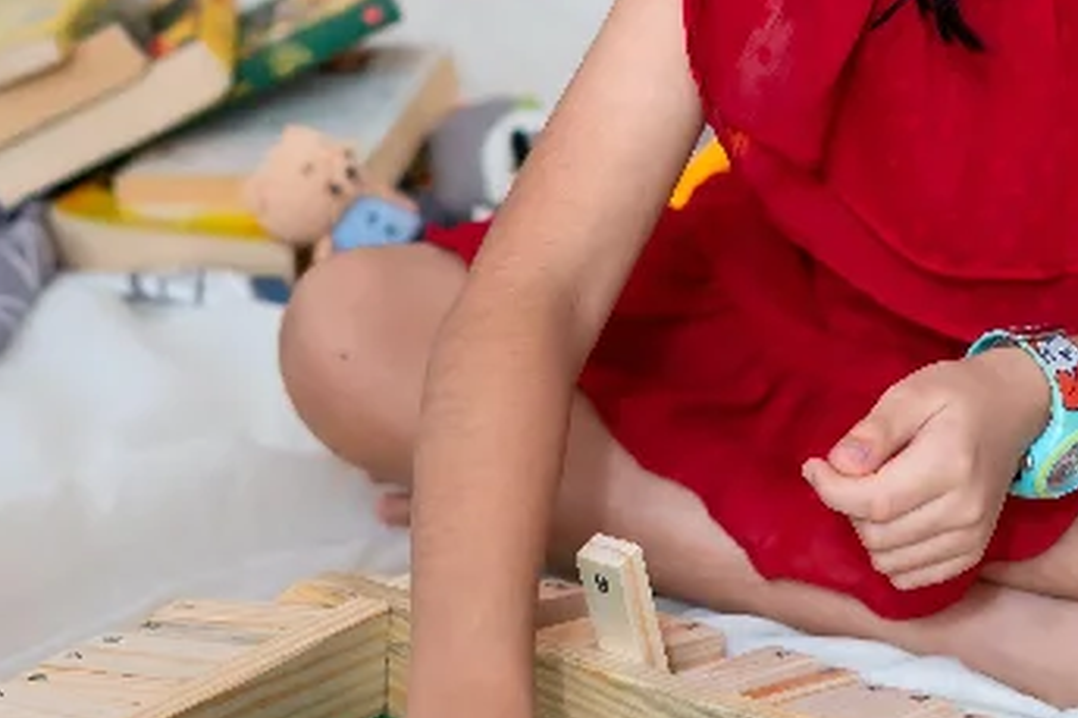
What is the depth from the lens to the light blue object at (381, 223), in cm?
145.2
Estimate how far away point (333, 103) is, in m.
1.591
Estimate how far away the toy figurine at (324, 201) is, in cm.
149.1
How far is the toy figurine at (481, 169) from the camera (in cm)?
157.8
